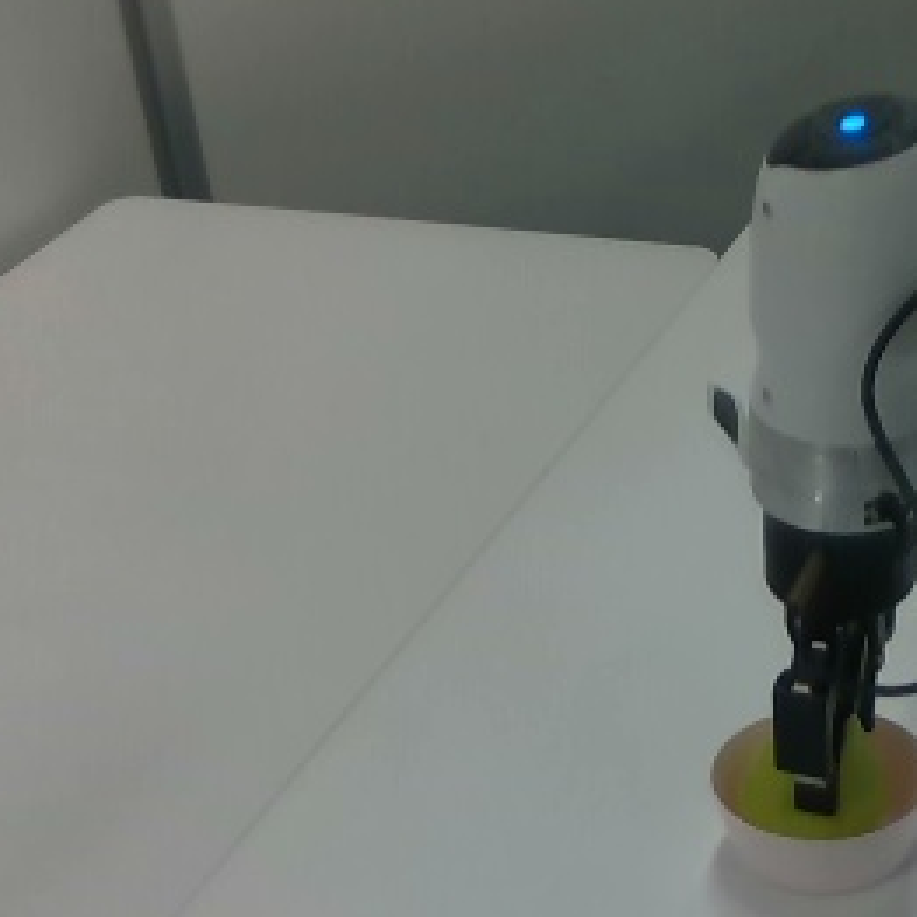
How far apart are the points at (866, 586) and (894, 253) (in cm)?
17.2
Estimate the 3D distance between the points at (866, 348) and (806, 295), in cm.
3.4
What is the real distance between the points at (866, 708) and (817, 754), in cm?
11.1
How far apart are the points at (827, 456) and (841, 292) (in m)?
0.081
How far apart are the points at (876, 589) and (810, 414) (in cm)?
10.3
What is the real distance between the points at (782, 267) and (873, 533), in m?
0.146
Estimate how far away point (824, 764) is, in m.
1.026
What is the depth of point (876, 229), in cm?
87.0
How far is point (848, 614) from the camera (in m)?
1.001
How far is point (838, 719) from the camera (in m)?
1.041
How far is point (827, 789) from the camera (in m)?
1.068
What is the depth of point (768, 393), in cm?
94.2
